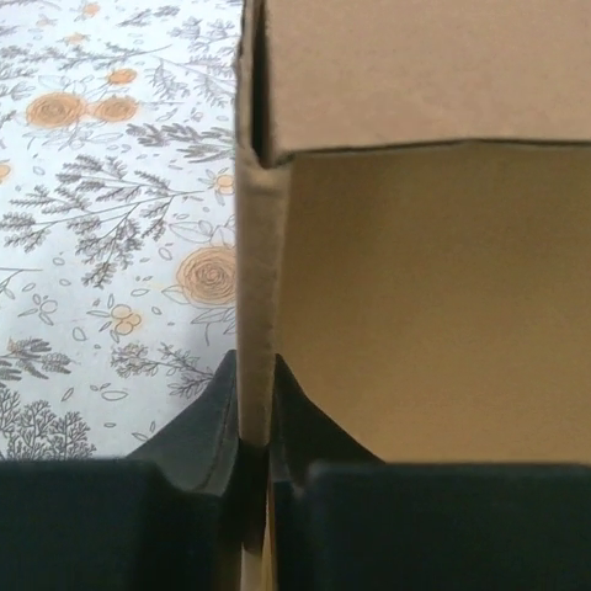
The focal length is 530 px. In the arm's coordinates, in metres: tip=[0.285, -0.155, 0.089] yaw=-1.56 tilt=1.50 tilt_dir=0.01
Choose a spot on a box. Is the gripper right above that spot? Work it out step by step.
Box: at (512, 156)
Where the gripper would land: (259, 367)
Error right in the picture ≈ 0.056 m
Error up in the picture ≈ 0.026 m
Picture right, in the arm's axes = (cos(yaw), sin(yaw)) = (cos(-1.56), sin(-1.56)) = (0.011, -1.000)
Picture up, in the arm's axes = (-sin(yaw), cos(yaw)) = (1.000, 0.011)
Move = error right * picture right + error up * picture up = 0.056 * (0.011, -1.000) + 0.026 * (1.000, 0.011) = (0.027, -0.056) m
Goal = tip + move = (0.285, -0.155) + (0.027, -0.056) = (0.312, -0.211) m
Distance to move = sqrt(0.027^2 + (-0.056)^2) = 0.062 m
Lined up (within 0.02 m)? 0.062 >= 0.02, so no
